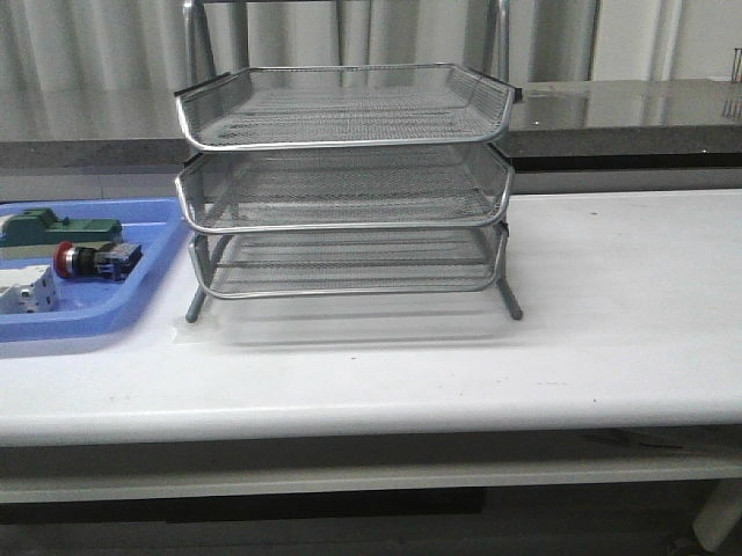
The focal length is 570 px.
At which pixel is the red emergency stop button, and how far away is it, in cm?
(109, 261), 57.1 cm
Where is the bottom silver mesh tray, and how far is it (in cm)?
(217, 269), 48.9 cm
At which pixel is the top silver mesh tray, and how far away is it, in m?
(334, 94), 0.715 m
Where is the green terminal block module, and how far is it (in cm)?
(36, 234), 62.5 cm
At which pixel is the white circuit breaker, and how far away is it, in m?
(31, 290), 0.494 m
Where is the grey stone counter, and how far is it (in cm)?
(575, 119), 140.6 cm
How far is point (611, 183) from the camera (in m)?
0.84
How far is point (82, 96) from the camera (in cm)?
140.8
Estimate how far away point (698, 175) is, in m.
0.83
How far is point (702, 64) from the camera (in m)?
1.35
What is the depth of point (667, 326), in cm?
47.9
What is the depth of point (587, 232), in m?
0.70
